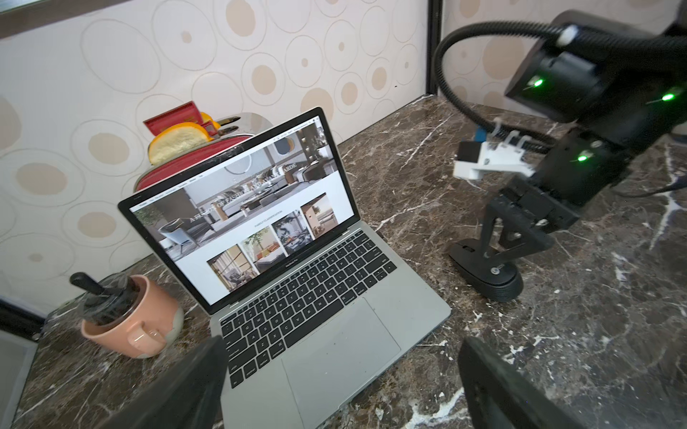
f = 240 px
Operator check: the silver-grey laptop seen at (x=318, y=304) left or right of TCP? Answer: left
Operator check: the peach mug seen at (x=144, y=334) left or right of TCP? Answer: left
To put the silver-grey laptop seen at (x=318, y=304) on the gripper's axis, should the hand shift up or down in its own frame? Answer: down
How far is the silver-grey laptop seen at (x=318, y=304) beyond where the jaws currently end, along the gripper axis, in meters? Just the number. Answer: 0.203
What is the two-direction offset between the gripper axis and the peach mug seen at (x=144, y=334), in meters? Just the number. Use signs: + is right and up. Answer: (-0.254, -0.181)
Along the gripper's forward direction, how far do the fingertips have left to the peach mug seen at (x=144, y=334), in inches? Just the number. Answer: 5.9
